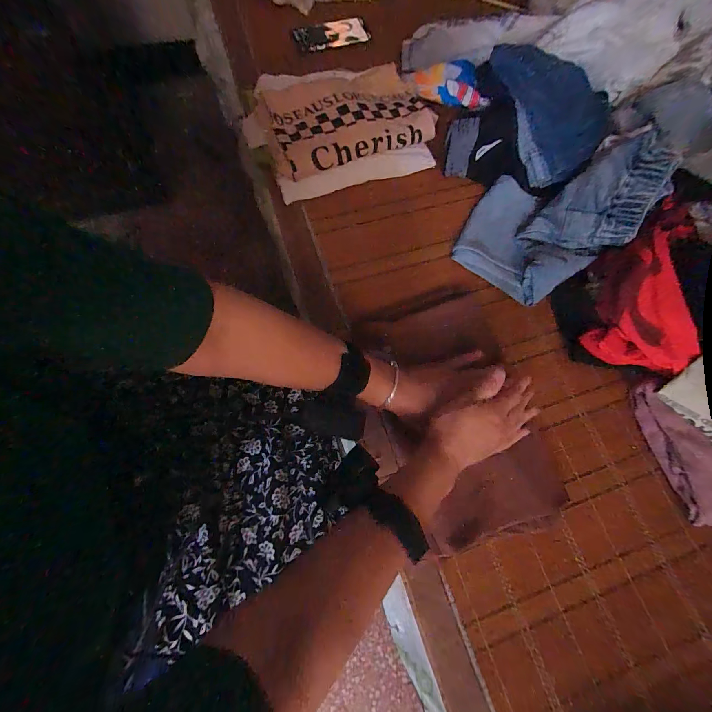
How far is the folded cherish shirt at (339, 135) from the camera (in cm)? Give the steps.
Opposite edges: (243, 133), (435, 133)
Real size across the line of sight ≈ 33.5 cm
Apparent size = 435 − 243 = 192 px
Focal length ≈ 320 px
Depth = focal length × real size ÷ apparent size = 320 × 33.5 ÷ 192 = 55.8 cm
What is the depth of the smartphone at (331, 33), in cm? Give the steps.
Opposite edges: (294, 41), (366, 28)
Real size across the line of sight ≈ 15.2 cm
Apparent size = √((366 − 294)² + (41 − 28)²) = 73 px
Depth = focal length × real size ÷ apparent size = 320 × 15.2 ÷ 73 = 66.6 cm
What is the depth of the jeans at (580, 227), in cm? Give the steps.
Opposite edges: (465, 269), (662, 138)
Real size across the line of sight ≈ 35.9 cm
Apparent size = √((662 − 465)² + (269 − 138)²) = 237 px
Depth = focal length × real size ÷ apparent size = 320 × 35.9 ÷ 237 = 48.5 cm
